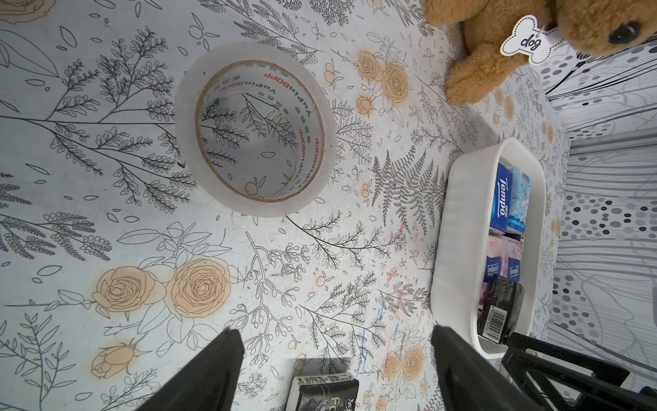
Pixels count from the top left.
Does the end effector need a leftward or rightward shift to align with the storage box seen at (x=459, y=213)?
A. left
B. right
B.
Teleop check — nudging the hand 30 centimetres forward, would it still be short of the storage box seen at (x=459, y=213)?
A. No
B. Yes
A.
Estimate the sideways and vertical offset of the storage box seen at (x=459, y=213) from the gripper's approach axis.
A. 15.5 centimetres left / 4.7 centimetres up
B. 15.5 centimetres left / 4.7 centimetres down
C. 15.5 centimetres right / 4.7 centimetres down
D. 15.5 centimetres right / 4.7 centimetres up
C.
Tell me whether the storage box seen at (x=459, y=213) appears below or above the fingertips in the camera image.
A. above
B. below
A.
